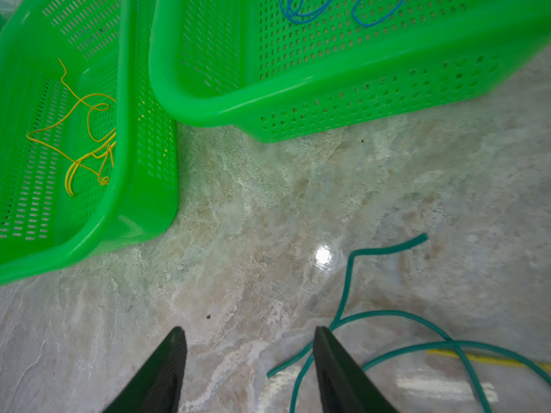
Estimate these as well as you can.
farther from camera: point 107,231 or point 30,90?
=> point 30,90
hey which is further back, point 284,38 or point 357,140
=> point 284,38
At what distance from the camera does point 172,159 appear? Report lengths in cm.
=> 22.6 cm
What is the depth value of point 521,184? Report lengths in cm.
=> 16.4 cm
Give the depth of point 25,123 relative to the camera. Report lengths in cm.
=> 28.6 cm
